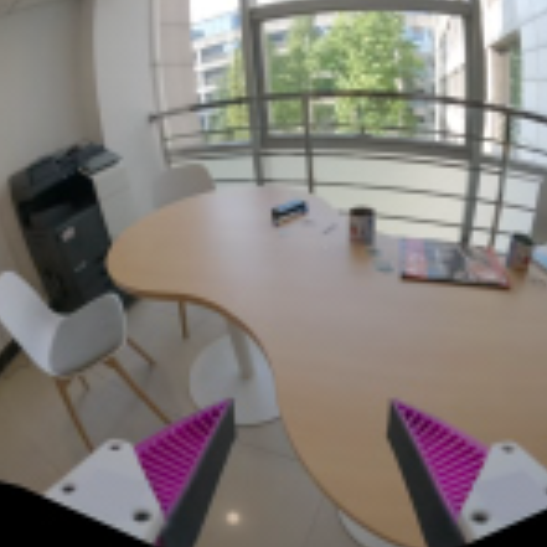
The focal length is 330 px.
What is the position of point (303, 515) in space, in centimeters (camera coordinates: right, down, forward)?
(7.7, 82.4, 88.3)

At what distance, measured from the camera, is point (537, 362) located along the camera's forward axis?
1.379 feet

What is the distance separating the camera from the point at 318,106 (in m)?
1.929

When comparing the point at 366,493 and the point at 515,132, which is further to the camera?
the point at 515,132

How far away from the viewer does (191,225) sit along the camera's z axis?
1.122 m

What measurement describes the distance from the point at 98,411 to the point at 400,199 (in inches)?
86.32

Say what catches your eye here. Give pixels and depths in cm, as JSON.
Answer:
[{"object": "table", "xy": [321, 336], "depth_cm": 57.6}, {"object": "magazine", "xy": [459, 258], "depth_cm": 72.8}]

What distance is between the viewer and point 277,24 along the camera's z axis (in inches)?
69.21

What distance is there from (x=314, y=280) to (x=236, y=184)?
1974 millimetres

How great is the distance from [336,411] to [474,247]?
24.78 inches

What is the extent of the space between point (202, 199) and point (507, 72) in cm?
211.1

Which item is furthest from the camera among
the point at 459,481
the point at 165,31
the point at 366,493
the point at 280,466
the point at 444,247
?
the point at 165,31

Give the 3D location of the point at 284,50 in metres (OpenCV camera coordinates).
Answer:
(0.031, -1.538, 1.854)

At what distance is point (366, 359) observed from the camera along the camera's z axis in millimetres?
515

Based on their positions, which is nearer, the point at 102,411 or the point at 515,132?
the point at 102,411

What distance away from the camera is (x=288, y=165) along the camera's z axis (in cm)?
225.8

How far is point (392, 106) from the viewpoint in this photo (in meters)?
1.748

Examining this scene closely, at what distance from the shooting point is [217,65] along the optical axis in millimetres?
2255
